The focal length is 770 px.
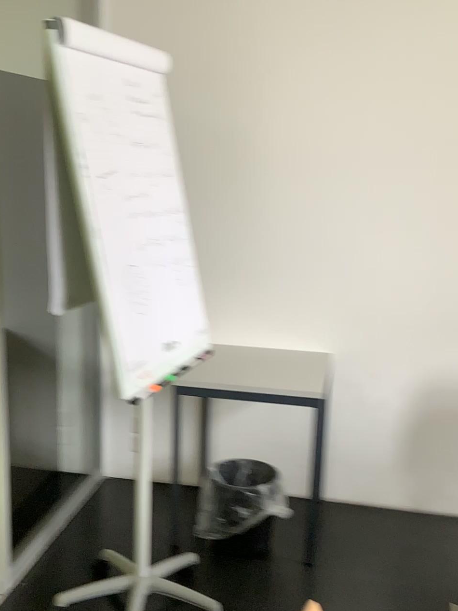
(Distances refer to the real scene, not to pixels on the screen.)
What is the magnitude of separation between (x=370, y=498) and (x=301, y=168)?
156cm

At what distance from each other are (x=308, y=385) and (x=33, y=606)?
1297 millimetres

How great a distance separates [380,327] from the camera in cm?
345

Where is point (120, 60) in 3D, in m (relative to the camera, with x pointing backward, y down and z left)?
(-2.32, -0.73, 0.33)

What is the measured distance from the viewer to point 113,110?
2.34 metres

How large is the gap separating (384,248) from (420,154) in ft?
1.39

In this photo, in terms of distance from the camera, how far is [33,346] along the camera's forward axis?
3.56 metres

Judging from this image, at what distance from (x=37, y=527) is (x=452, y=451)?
1.86 m

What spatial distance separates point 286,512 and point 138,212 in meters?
1.73

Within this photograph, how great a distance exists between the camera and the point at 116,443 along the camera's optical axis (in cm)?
386

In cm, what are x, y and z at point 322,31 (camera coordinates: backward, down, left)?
(-325, -114, -39)

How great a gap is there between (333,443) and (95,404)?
46.9 inches

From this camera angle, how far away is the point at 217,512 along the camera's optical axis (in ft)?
10.3

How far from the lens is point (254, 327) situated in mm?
3549

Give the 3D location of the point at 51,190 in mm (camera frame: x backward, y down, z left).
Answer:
(-3356, -499, 772)

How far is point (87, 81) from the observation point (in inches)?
85.2

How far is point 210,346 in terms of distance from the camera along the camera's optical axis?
128 inches

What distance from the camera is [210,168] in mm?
3460
